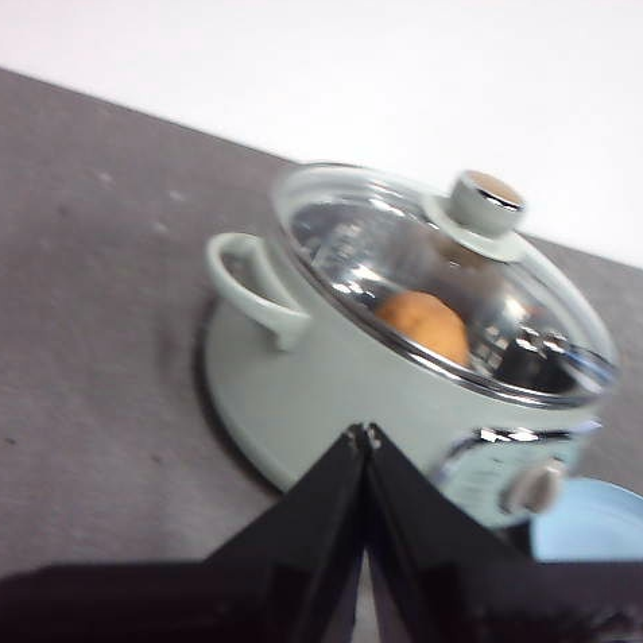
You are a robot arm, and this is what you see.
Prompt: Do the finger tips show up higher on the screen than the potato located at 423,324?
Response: No.

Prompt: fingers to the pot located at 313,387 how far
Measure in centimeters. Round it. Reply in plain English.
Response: My estimate: 17 cm.

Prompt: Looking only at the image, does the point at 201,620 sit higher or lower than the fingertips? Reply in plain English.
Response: The point at 201,620 is lower in the image.

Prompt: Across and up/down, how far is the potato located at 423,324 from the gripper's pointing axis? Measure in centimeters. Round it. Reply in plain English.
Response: You'd move 4 cm to the right and 6 cm down.

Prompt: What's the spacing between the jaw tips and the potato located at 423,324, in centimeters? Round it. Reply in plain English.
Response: Estimated at 25 cm.

